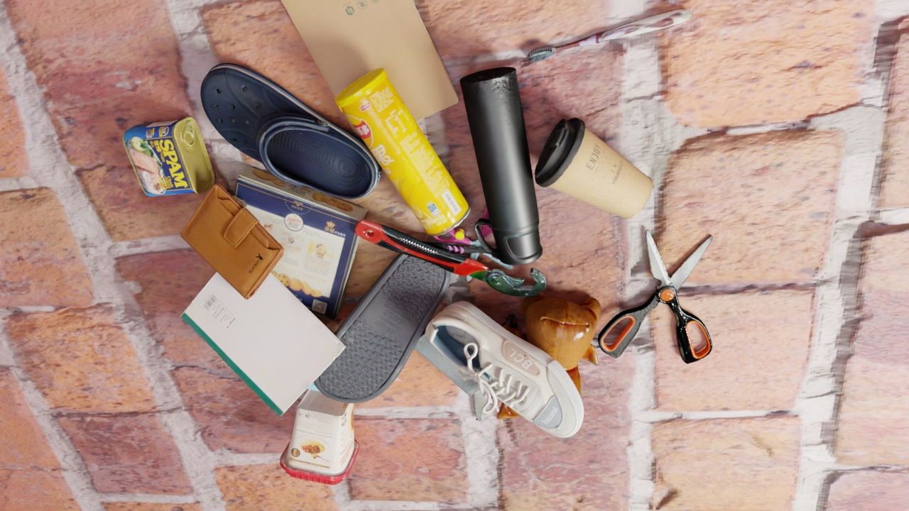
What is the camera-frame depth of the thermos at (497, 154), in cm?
82.1
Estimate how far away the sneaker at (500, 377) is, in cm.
85.9
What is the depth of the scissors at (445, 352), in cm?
101.4
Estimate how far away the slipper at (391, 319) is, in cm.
95.6
